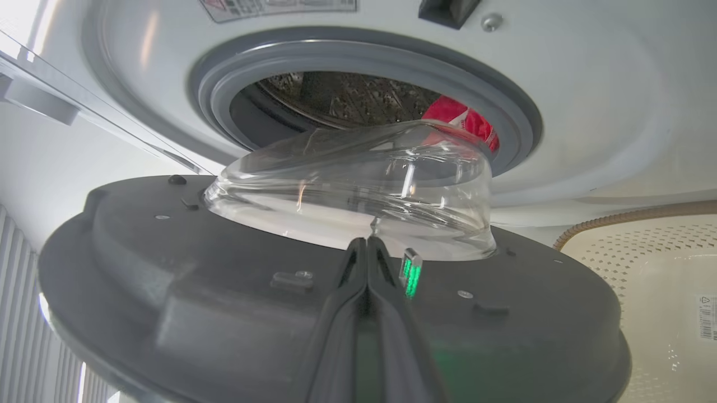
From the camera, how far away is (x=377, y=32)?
0.134m

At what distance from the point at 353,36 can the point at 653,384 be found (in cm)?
53.1

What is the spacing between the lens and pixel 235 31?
148mm

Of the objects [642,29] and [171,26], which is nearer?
[642,29]

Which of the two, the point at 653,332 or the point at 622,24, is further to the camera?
the point at 653,332

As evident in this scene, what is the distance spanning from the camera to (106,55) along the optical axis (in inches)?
6.98

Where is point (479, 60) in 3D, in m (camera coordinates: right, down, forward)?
(0.063, -0.072, 0.138)

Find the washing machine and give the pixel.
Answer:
(588, 112)

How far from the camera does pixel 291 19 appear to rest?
13.6cm

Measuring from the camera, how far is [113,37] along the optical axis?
0.159m

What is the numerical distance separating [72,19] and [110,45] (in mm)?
32

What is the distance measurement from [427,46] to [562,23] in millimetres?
57

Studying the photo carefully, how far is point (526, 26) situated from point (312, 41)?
4.05 inches

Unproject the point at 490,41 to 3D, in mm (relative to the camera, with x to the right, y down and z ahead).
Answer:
(63, -75, 126)

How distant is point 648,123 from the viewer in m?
0.163

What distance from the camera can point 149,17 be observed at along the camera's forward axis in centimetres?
14.3

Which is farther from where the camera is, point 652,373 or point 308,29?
point 652,373

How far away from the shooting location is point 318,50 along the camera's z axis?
0.494 ft
